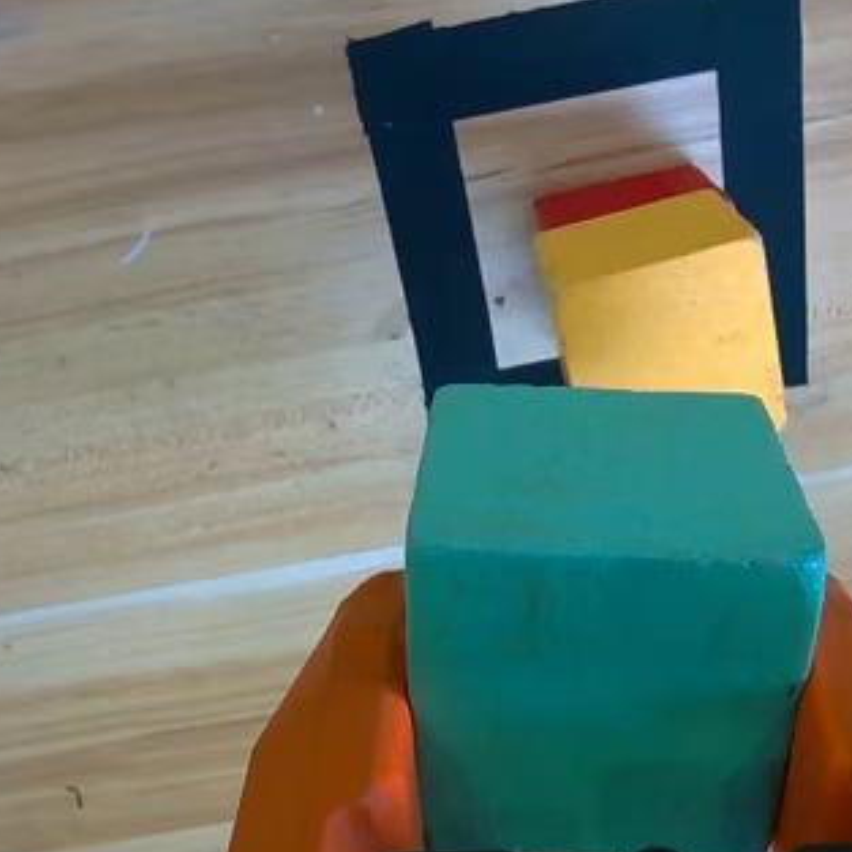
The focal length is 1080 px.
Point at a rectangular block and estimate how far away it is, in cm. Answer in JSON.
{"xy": [616, 548], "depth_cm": 10.6}
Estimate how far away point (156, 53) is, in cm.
23.7
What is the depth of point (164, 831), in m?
0.35
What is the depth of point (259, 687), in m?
0.33
